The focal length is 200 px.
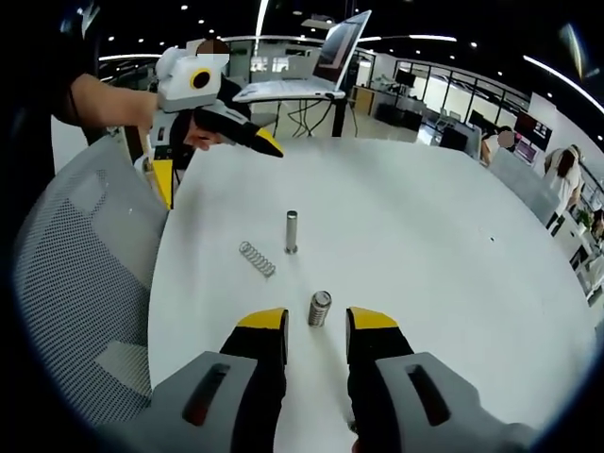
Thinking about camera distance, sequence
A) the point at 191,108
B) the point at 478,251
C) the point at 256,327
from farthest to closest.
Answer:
the point at 478,251, the point at 191,108, the point at 256,327

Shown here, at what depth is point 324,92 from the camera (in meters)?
0.40

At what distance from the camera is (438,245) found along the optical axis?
10.96 inches

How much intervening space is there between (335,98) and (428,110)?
543.6cm

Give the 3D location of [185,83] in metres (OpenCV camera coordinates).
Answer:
(-0.128, -0.144, 0.137)

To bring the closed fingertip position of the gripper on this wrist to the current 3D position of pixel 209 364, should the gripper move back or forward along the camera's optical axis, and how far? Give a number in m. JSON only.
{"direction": "back", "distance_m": 0.074}

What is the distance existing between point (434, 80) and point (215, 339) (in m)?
6.24

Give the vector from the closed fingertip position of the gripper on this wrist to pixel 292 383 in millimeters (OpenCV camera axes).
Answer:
(-19, 78, 8)

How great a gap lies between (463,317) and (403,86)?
5425mm

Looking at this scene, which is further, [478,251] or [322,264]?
[478,251]

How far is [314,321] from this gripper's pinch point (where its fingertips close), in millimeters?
54

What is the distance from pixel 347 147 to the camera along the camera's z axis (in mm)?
543

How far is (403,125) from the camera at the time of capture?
411.0cm

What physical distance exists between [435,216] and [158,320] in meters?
0.47

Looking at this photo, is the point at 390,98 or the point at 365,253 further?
the point at 390,98

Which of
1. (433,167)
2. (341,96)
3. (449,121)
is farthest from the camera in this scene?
(449,121)

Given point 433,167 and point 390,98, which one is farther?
point 390,98

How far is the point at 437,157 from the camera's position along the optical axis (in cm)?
64.5

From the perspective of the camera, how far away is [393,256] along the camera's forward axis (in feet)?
0.84

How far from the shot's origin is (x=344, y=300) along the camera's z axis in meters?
0.20

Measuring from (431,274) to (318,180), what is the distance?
0.860ft

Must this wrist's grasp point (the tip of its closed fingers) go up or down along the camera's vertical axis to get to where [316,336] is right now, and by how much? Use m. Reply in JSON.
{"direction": "down", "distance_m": 0.047}

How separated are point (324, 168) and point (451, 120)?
5384 millimetres

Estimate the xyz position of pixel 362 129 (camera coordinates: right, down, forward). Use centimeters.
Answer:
(99.6, -175.8, 335.8)

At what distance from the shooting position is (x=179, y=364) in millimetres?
124

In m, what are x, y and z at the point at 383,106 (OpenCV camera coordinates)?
(1.778, -2.825, 3.972)

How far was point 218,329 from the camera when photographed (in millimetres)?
162
